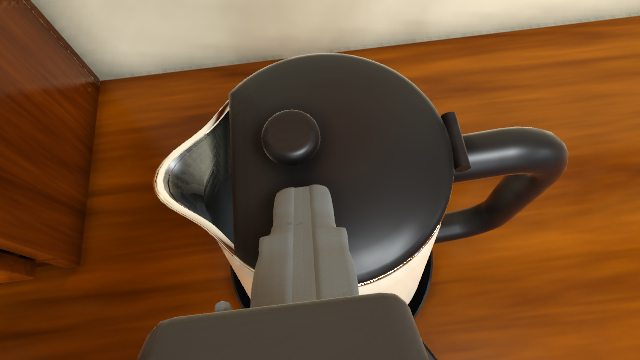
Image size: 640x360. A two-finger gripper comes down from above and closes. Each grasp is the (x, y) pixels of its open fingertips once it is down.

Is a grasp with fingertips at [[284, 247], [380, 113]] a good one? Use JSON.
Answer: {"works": false, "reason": "slips"}

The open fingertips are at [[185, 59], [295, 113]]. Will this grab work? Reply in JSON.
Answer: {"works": false, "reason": "finger_hits_object"}

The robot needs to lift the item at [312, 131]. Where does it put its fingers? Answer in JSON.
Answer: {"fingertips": [[243, 165], [345, 138]]}

